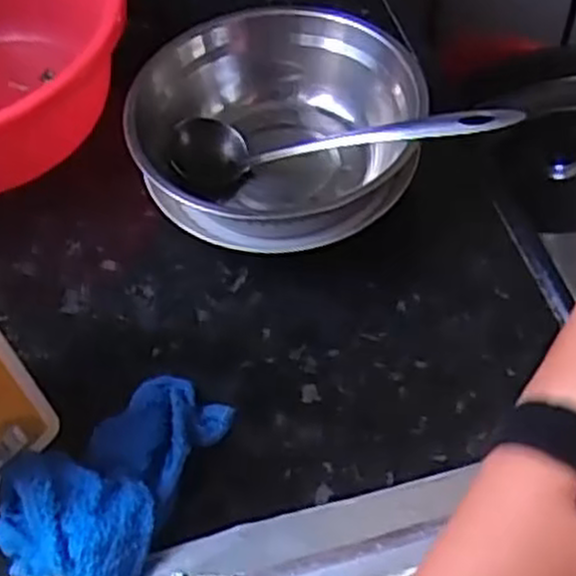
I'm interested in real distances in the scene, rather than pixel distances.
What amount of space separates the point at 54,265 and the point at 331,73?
25.8cm

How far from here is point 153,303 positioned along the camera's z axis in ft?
1.819

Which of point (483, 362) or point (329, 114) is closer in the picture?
point (483, 362)

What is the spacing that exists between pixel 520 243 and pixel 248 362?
20.9cm

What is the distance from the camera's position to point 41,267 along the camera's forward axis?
22.92 inches

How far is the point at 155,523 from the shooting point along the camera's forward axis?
1.470 ft

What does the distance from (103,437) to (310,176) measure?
0.252 m

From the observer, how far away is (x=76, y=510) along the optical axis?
43.8 centimetres

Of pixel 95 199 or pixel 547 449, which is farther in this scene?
pixel 95 199

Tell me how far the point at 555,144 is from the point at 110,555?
26.31 inches

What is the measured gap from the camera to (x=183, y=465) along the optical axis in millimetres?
459

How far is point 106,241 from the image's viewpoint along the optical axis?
0.587 meters

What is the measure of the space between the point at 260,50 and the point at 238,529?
362mm

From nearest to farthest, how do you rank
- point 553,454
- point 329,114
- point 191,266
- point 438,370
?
point 553,454, point 438,370, point 191,266, point 329,114

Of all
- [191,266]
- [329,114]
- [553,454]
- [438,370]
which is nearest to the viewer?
[553,454]

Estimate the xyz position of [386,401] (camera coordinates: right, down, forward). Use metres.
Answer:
(0.062, 0.071, 0.503)

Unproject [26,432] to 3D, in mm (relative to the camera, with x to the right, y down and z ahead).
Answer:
(-152, 84, 462)

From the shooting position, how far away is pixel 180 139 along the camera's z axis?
58.7 centimetres

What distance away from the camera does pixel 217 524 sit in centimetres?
46.1

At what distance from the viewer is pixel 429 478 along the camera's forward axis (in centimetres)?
46.9

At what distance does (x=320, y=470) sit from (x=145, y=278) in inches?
7.44

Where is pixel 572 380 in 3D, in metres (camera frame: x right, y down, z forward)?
(0.097, 0.031, 0.273)

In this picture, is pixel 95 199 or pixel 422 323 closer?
pixel 422 323
